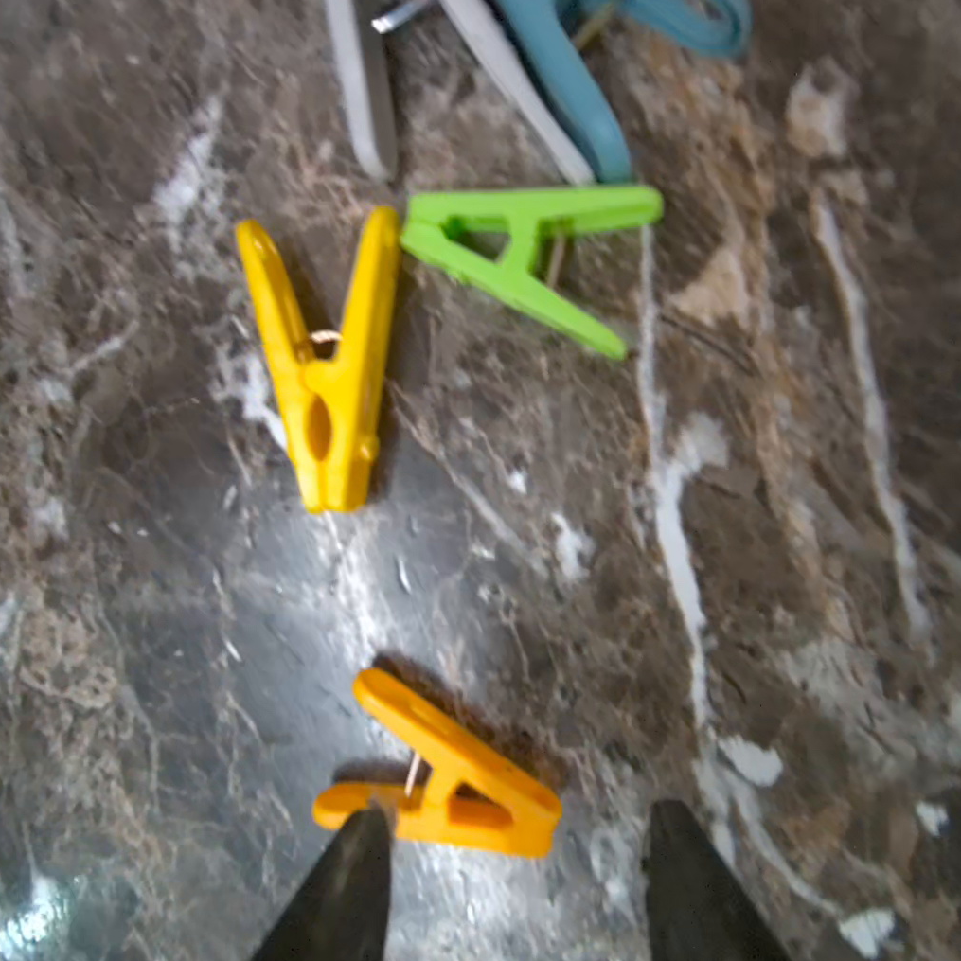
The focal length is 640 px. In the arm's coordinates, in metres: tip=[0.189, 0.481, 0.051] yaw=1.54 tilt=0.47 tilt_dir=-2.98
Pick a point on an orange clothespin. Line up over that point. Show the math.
Orange clothespin: at (445, 790)
Going straight down, the gripper lands at: (533, 735)
Offset right in the picture: about -0.017 m
Offset up in the picture: about -0.008 m
Picture right, in the arm's axes = (cos(yaw), sin(yaw)) = (cos(1.54), sin(1.54)) = (0.031, 1.000)
Picture up, in the arm's axes = (-sin(yaw), cos(yaw)) = (-1.000, 0.031)
Move = offset right * picture right + offset up * picture up = -0.017 * (0.031, 1.000) + (-0.008) * (-1.000, 0.031) = (0.007, -0.017) m
New position = tip + move = (0.189, 0.481) + (0.007, -0.017) = (0.196, 0.464) m
Length of the move = sqrt(0.007^2 + (-0.017)^2) = 0.018 m
Lined up already (within 0.02 m)? 0.018 < 0.02, so yes
